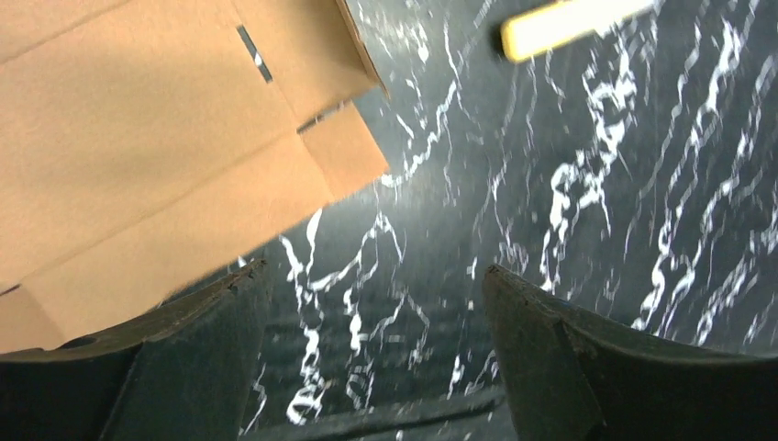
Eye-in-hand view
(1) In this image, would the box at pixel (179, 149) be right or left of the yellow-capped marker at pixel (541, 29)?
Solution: left
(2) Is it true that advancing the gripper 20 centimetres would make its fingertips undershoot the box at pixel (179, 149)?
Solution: no
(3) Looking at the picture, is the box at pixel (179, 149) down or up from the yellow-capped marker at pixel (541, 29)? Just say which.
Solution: down
